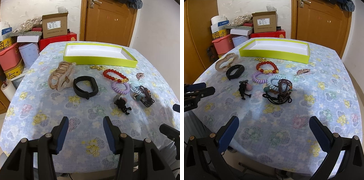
Depth-wise, of the lime-green tray seen at (101,59) and the black wristband seen at (85,86), the nearer is the black wristband.
The real-world distance between the black wristband seen at (85,86) and the lime-green tray seen at (101,59) is approximately 4.6in.
Relative to the camera, the pink ball seen at (125,99) sits at a depth of 7.2in.
